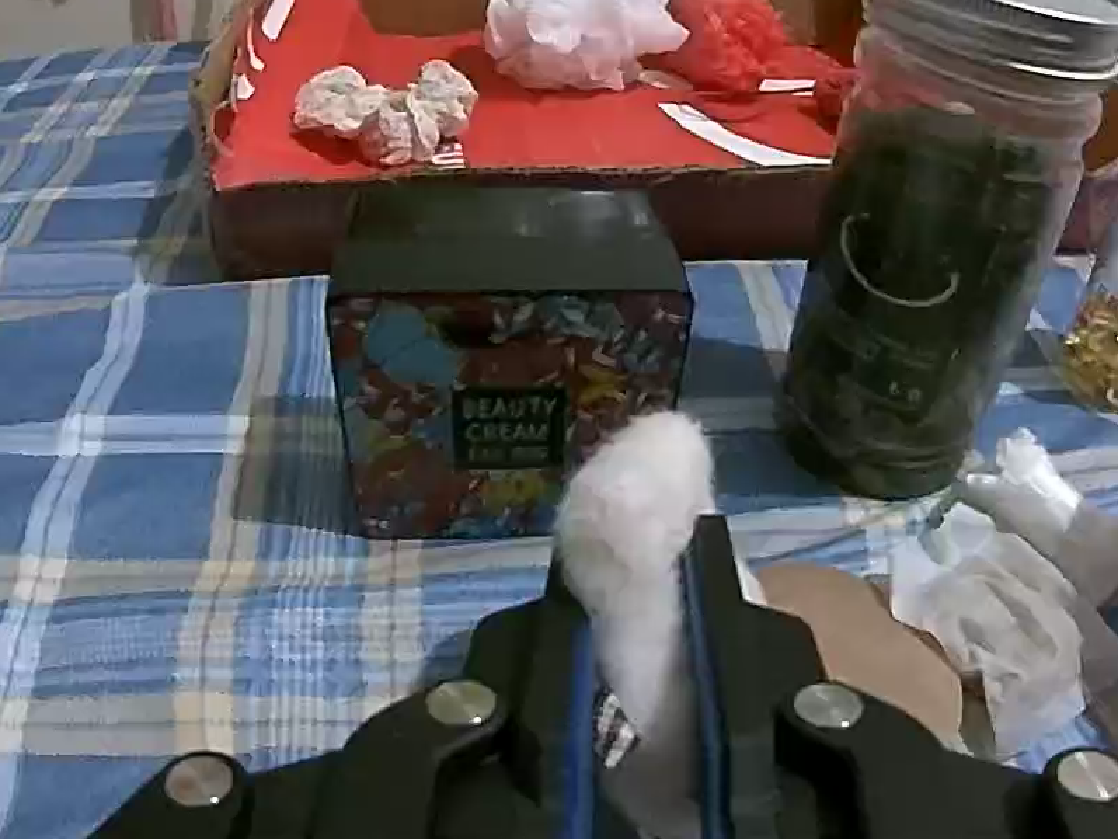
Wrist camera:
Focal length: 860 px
From the image, the width of the cardboard box at (500, 327) is estimated at 67 mm.
The cardboard box at (500, 327) lies at roughly 155 mm from the camera.
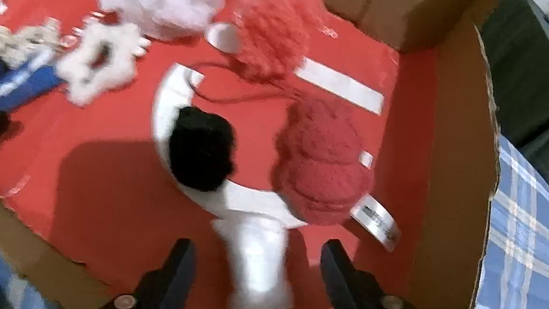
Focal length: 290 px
From the image, the width of the black pompom is estimated at 31 mm.
The black pompom lies at roughly 128 mm from the camera.
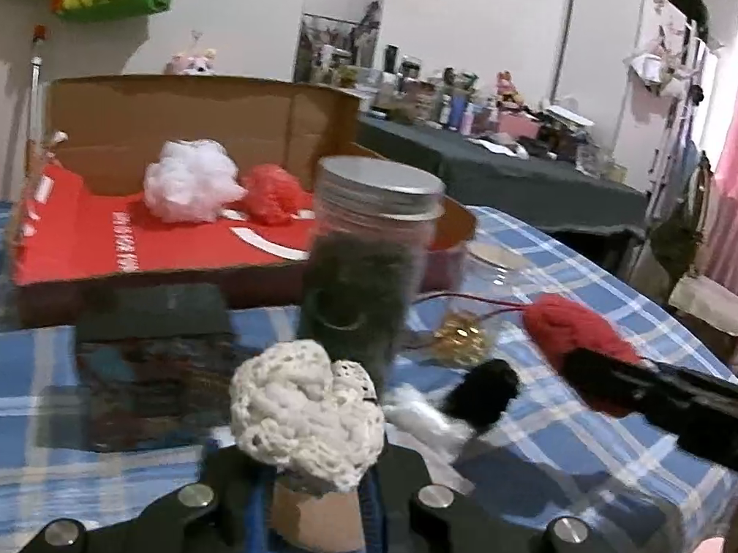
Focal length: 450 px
From the image, the width of the red puff at (273, 198) is estimated at 65 mm.
The cardboard box at (70, 251) lies at roughly 315 mm from the camera.
